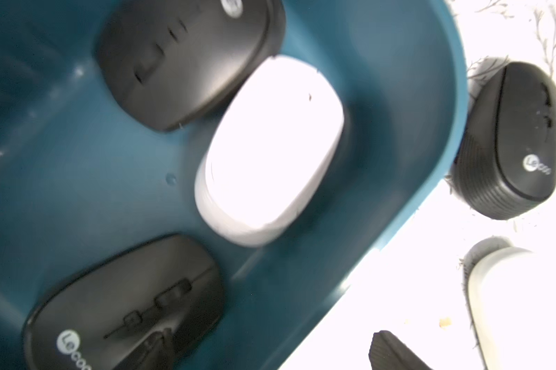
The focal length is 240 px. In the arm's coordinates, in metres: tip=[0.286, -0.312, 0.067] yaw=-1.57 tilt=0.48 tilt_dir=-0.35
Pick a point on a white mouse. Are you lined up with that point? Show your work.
White mouse: at (269, 155)
Going straight down, the gripper lands at: (252, 294)
Offset right in the picture ~ 0.003 m
Offset up in the picture ~ 0.074 m
Picture right, in the arm's axes = (cos(yaw), sin(yaw)) = (cos(-1.57), sin(-1.57)) = (0.001, -1.000)
Picture up, in the arm's axes = (-sin(yaw), cos(yaw)) = (1.000, 0.001)
Move = offset right * picture right + offset up * picture up = 0.003 * (0.001, -1.000) + 0.074 * (1.000, 0.001) = (0.074, -0.003) m
Goal = tip + move = (0.286, -0.312) + (0.074, -0.003) = (0.360, -0.315) m
Distance to move = sqrt(0.074**2 + (-0.003)**2) = 0.074 m
Lined up (within 0.02 m)? 0.074 >= 0.02, so no
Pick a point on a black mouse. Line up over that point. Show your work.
Black mouse: at (509, 156)
Going straight down, the gripper lands at: (252, 294)
Offset right in the picture ~ 0.144 m
Offset up in the picture ~ 0.078 m
Picture right, in the arm's axes = (cos(yaw), sin(yaw)) = (cos(-1.57), sin(-1.57)) = (0.001, -1.000)
Picture up, in the arm's axes = (-sin(yaw), cos(yaw)) = (1.000, 0.001)
Move = offset right * picture right + offset up * picture up = 0.144 * (0.001, -1.000) + 0.078 * (1.000, 0.001) = (0.078, -0.144) m
Goal = tip + move = (0.286, -0.312) + (0.078, -0.144) = (0.364, -0.456) m
Distance to move = sqrt(0.078**2 + (-0.144)**2) = 0.164 m
Lined up before moving (within 0.02 m)? 0.164 >= 0.02, so no
